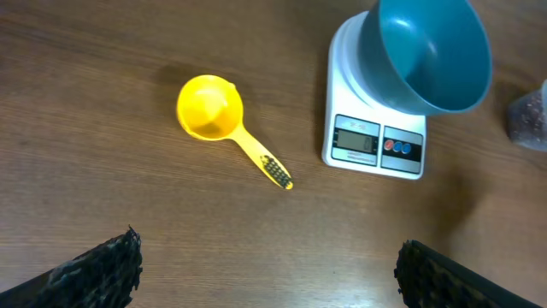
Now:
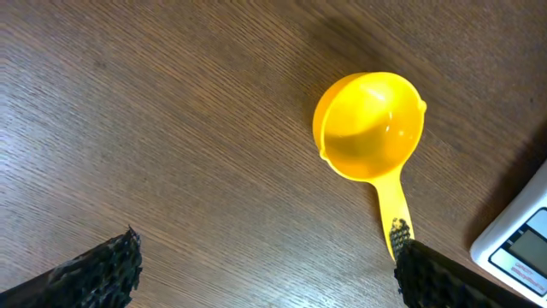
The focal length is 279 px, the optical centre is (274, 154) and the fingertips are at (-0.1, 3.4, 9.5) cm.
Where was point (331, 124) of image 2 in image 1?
[191, 120]
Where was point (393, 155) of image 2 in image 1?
[235, 119]
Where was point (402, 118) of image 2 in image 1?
[228, 98]
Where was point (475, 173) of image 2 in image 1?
[297, 115]
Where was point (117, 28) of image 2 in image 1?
[29, 117]
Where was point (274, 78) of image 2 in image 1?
[146, 109]
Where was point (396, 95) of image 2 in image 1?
[216, 87]
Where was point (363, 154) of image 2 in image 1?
[221, 128]
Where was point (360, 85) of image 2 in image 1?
[193, 91]
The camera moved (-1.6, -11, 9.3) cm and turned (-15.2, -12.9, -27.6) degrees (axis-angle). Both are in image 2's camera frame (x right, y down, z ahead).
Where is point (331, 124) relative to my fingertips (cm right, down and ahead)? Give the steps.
Match in image 1: (191, 120)
Lens distortion: small
Without the rotation = (191, 120) rotated by (15.2, 12.9, 27.6) degrees = (294, 23)
Parallax in y = 23 - 124 = -101 px
Pixels from centre = 23 - 154 = -131 px
Depth = (focal length * move down - pixels from centre * move ahead) / parallax = (279 * (-11) - (-131) * 9.3) / (-101) = (-3069 - (-1218.3)) / (-101) = -1850.7 / (-101) = 18.3 cm
Right of the camera = (x - centre x) * depth / focal length = (331 - 274) * 18.3 / 279 = 3.7 cm
Down from the camera = (y - centre y) * depth / focal length = (124 - 154) * 18.3 / 279 = -2.0 cm
Offset = (right, down, depth) - fingertips = (3.7, -2.0, 18.3) - (-0.1, 3.4, 9.5) = (3.8, -5.4, 8.8) cm
Would closing now pinch that exact spot? no
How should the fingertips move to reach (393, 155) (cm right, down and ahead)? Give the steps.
Match in image 1: (235, 119)
Lens distortion: small
Without the rotation = (235, 119) rotated by (15.2, 12.9, 27.6) degrees = (336, 42)
Parallax in y = 42 - 155 = -113 px
Pixels from centre = 42 - 154 = -112 px
Depth = (focal length * move down - pixels from centre * move ahead) / parallax = (279 * (-11) - (-112) * 9.3) / (-113) = (-3069 - (-1041.6)) / (-113) = -2027.4 / (-113) = 17.9 cm
Right of the camera = (x - centre x) * depth / focal length = (393 - 274) * 17.9 / 279 = 7.6 cm
Down from the camera = (y - centre y) * depth / focal length = (155 - 154) * 17.9 / 279 = 0.1 cm
Offset = (right, down, depth) - fingertips = (7.6, 0.1, 17.9) - (-0.1, 3.4, 9.5) = (7.7, -3.3, 8.4) cm
Would closing now pinch that exact spot? no
